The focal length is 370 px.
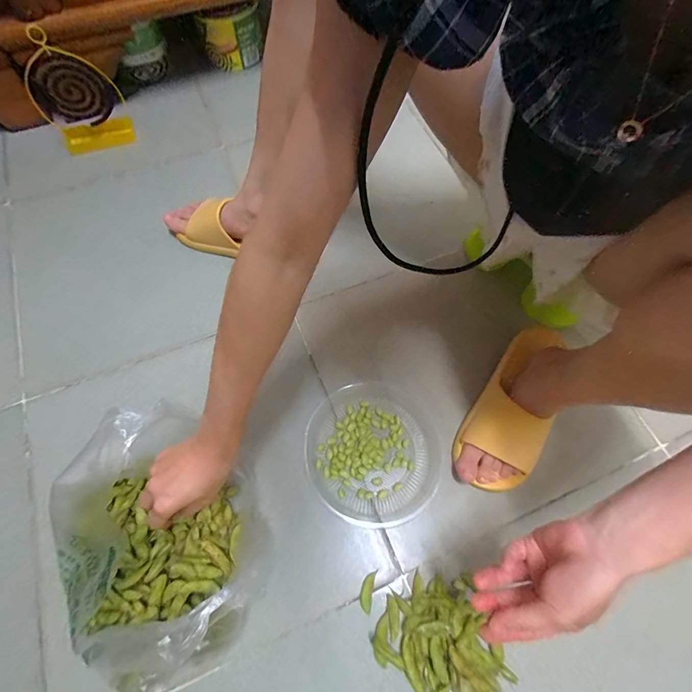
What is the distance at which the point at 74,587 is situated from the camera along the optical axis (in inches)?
15.00

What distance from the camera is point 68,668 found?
411mm

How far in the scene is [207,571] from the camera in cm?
41.6

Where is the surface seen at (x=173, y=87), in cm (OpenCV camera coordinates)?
(-37.0, -55.6, 79.3)

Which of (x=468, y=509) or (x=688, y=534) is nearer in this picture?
(x=688, y=534)

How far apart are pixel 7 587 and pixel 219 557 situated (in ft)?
0.819

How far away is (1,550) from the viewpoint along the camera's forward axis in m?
0.435

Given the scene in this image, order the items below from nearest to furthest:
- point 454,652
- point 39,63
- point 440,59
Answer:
point 440,59
point 454,652
point 39,63

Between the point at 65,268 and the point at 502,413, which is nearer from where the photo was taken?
the point at 502,413

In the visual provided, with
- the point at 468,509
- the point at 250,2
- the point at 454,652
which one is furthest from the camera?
the point at 250,2

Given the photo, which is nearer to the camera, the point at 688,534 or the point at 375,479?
the point at 688,534

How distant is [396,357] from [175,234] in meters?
0.434

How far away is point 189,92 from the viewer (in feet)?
2.523

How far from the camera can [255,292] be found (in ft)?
0.985

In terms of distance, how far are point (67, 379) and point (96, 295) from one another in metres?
0.157

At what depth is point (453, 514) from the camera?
479mm

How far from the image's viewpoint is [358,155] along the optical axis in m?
0.238

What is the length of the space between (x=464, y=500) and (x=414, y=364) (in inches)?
7.69

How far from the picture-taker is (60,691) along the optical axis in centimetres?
40.1

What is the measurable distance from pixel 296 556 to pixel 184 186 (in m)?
0.676

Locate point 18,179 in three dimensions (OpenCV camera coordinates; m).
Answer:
(-0.596, -0.303, 0.673)

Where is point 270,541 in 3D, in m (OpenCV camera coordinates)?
(-0.094, 0.245, 0.463)

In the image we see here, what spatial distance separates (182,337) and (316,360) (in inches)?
8.48
